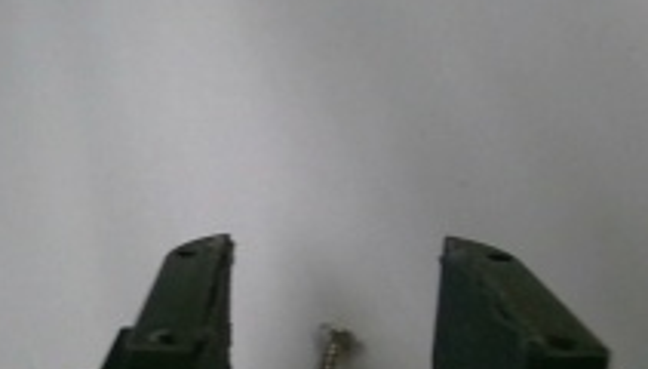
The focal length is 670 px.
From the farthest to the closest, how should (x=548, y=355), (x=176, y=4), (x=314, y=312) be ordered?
(x=176, y=4), (x=314, y=312), (x=548, y=355)

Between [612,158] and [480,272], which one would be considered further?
[612,158]

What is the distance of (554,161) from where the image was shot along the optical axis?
0.455 feet

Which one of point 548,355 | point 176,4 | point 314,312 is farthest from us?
point 176,4

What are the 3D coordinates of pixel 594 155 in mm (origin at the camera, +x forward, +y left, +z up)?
(139, -54, 5)

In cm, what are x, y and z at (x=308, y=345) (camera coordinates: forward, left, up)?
(12.3, 0.3, -3.0)

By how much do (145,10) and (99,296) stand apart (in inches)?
2.88

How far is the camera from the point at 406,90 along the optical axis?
14.9 centimetres

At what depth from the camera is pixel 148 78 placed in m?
0.154

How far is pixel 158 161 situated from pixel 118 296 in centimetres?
3.1

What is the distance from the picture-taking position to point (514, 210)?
0.134 m

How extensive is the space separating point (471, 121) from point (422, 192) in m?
0.020

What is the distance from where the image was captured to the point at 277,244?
0.133m

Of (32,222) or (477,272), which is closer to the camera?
(477,272)

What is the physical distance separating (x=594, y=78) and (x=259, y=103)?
0.071 metres

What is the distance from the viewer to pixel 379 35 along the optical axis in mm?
156

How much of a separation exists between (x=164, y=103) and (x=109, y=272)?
0.136 feet

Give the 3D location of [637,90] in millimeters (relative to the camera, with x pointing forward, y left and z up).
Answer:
(145, -64, 19)

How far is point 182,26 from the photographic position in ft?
0.528

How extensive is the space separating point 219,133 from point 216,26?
0.030 metres

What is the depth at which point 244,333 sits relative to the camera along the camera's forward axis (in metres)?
0.125

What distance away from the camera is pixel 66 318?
128mm

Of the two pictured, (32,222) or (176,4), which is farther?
(176,4)
